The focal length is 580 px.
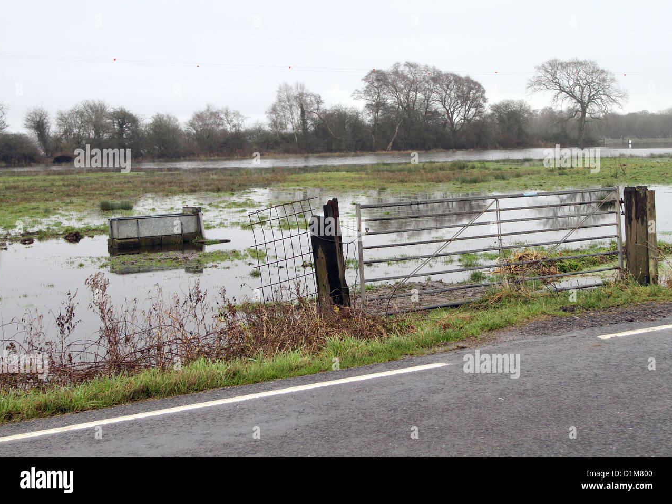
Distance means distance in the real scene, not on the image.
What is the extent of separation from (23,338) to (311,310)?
16.0 feet

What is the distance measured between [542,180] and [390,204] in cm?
3215

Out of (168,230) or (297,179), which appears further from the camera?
(297,179)

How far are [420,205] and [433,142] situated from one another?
47551mm

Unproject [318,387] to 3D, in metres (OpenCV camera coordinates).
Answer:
(-0.17, 1.31, 5.64)

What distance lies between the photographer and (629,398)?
16.2ft

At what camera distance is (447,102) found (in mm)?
78681

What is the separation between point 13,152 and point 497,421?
79954 mm

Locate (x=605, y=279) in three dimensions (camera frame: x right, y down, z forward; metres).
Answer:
(4.88, 0.49, 10.54)

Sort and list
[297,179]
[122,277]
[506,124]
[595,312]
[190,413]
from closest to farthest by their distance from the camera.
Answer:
[190,413] < [595,312] < [122,277] < [297,179] < [506,124]

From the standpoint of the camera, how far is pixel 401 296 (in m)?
9.52

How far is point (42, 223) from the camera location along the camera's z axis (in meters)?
25.1

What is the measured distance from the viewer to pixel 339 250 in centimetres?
831

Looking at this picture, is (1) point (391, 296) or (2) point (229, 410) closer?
(2) point (229, 410)

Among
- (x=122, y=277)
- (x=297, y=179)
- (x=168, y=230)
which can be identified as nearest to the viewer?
(x=122, y=277)

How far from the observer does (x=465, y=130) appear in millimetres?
76180

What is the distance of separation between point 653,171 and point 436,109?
131 feet

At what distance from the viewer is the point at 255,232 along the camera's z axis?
2156cm

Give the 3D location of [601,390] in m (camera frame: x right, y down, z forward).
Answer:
(2.34, 1.22, 5.14)

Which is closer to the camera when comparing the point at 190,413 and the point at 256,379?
the point at 190,413

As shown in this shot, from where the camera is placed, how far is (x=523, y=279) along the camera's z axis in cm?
956

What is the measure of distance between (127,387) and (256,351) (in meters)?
1.75

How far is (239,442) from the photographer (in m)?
4.44
